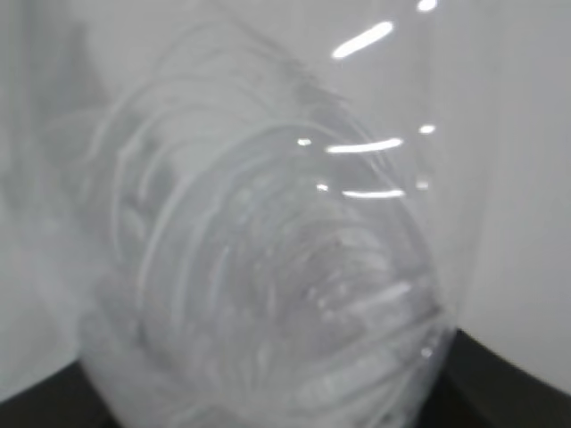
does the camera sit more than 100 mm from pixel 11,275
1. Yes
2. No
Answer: 1. Yes
